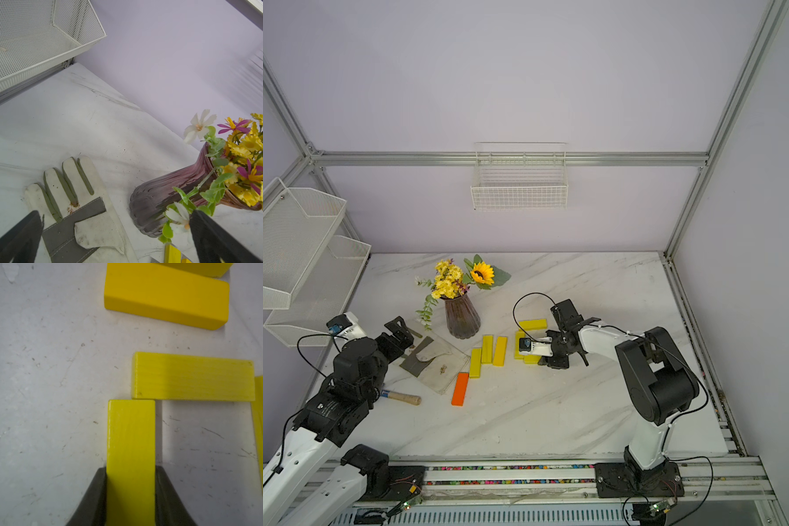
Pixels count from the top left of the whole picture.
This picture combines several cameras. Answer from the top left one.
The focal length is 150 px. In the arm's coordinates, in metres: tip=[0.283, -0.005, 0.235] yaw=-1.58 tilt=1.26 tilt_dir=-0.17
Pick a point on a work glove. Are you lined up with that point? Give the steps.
Work glove: pixel (89, 224)
Where the gripper would land if lowered vertically: (56, 259)
Gap right in the image ~ 0.045 m
Gap up in the image ~ 0.048 m
Image right, in the arm's axes = (cos(yaw), sin(yaw)) = (cos(-1.58), sin(-1.58)) = (-0.009, -1.000)
Image up, in the arm's axes = (-sin(yaw), cos(yaw)) = (1.000, -0.009)
Move = gap right * image right + gap up * image up = 0.045 * (-0.009, -1.000) + 0.048 * (1.000, -0.009) = (0.048, -0.045) m
Target = tip + move = (0.283, -0.005) + (0.048, -0.045) = (0.331, -0.050) m
Distance to move = sqrt(0.048**2 + (-0.045)**2) = 0.066 m
Lined up (within 0.02 m)? 0.066 >= 0.02, so no
